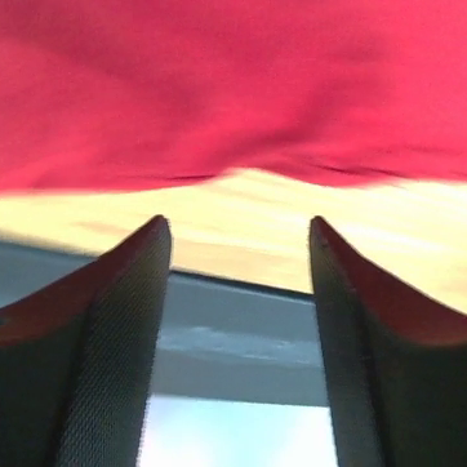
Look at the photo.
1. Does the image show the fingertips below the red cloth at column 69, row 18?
yes
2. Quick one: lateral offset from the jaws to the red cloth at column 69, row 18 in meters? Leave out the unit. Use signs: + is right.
-0.057
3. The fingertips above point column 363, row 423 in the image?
yes
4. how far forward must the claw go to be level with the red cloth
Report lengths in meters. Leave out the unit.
0.065
